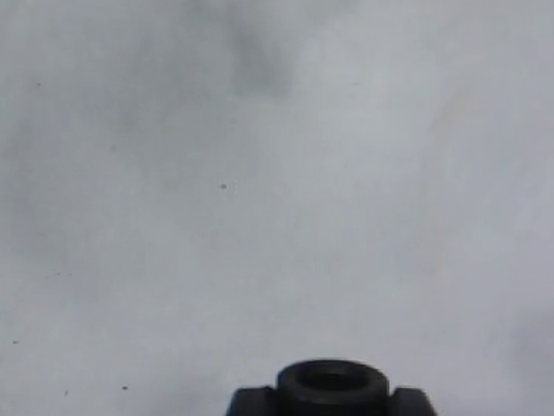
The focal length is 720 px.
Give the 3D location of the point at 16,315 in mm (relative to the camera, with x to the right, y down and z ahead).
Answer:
(-108, 45, 310)

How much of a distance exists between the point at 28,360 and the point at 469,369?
0.182 meters

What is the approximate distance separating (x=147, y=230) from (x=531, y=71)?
0.582ft

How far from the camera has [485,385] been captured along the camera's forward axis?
0.964 ft

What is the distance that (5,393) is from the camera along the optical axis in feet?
1.005

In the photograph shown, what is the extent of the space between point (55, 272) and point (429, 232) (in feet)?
0.520

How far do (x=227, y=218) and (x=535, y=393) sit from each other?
148 mm

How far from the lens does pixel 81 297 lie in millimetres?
309

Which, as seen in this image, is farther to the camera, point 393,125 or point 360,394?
point 393,125

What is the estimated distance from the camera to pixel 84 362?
1.003 ft

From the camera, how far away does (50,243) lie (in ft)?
1.025

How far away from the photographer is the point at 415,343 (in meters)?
0.298

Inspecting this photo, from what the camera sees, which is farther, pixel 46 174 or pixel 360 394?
pixel 46 174

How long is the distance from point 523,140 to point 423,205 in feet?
0.168

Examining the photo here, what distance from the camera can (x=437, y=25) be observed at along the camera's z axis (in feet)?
1.022

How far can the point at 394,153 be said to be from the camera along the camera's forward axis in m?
0.307

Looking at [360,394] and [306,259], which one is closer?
[360,394]

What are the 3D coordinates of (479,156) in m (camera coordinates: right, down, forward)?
(0.087, -0.022, 0.305)

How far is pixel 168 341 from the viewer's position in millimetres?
305

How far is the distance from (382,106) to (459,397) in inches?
4.98

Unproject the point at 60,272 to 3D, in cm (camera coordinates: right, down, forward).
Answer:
(-9.0, 2.7, 31.1)
